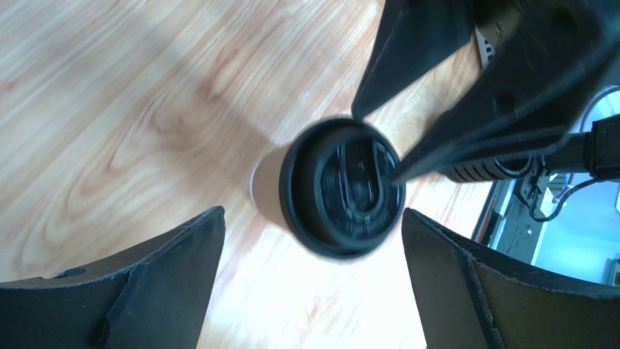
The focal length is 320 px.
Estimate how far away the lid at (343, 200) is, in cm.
18.6
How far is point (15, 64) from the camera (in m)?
0.182
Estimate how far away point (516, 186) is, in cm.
47.8
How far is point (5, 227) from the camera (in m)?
0.179
